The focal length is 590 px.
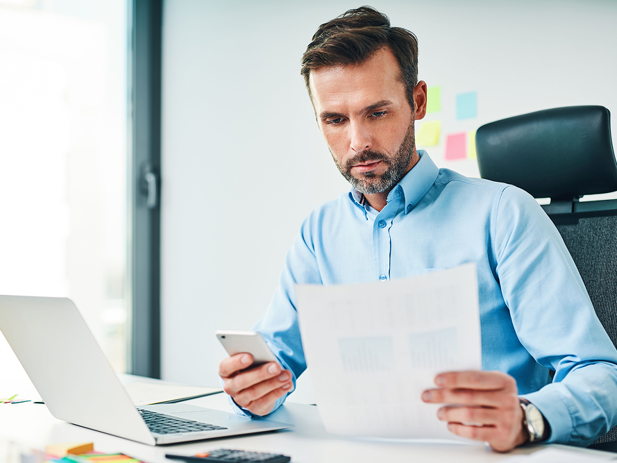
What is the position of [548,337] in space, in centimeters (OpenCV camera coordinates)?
(37, 16, 91)

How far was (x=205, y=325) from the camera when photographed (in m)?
2.53

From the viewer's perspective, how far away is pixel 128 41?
262cm

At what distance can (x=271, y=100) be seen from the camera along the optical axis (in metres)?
2.32

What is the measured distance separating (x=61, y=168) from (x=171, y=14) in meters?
0.88

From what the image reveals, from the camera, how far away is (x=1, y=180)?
224 cm

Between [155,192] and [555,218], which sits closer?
[555,218]

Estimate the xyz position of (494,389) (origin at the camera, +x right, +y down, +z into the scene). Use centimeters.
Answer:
(21, 18, 66)

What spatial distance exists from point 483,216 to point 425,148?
82 centimetres

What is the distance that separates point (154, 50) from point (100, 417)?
223 centimetres

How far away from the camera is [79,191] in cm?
244

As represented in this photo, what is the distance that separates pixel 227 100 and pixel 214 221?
1.69ft

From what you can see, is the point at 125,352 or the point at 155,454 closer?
the point at 155,454

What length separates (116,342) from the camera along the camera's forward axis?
2.61m

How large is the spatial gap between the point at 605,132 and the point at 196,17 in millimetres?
2000

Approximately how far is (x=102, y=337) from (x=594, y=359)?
7.08 ft

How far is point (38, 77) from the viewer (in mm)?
2337

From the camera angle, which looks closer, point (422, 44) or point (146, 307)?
point (422, 44)

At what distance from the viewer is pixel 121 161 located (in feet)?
8.48

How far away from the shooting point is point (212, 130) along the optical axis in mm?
2525

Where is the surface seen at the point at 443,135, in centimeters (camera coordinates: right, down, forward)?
(41, -29, 181)

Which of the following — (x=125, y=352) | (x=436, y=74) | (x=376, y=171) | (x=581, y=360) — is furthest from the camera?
(x=125, y=352)

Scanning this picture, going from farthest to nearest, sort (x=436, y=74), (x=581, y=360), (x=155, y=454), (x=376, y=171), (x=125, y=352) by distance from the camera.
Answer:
(x=125, y=352) > (x=436, y=74) > (x=376, y=171) > (x=581, y=360) > (x=155, y=454)
